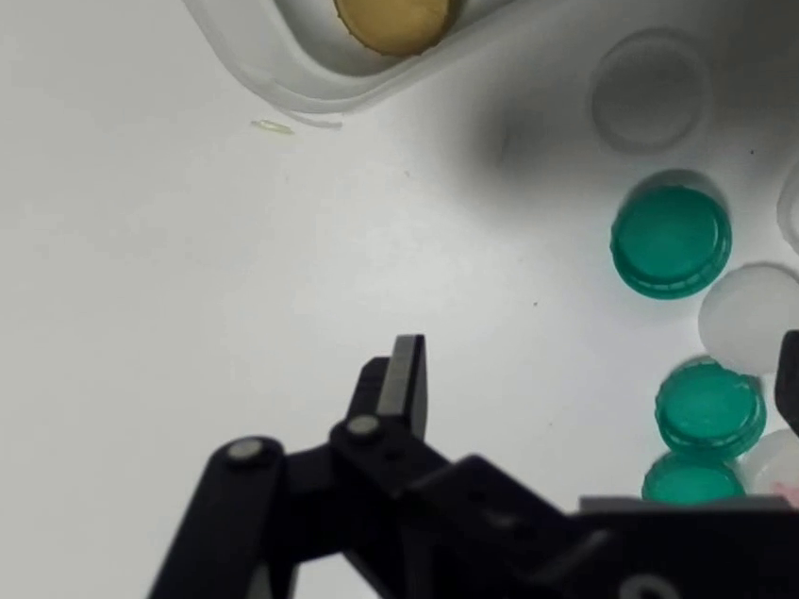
<question>How wide does the green lid located at (673, 224) measure? Answer in m. Number only.</question>
<answer>0.041</answer>
<question>depth of the green lid located at (673, 224)
Answer in m. Number only.</question>
<answer>0.225</answer>
<question>How far is the green cap located at (686, 481) from where the picture was taken? Answer in m. Number only.</question>
<answer>0.261</answer>
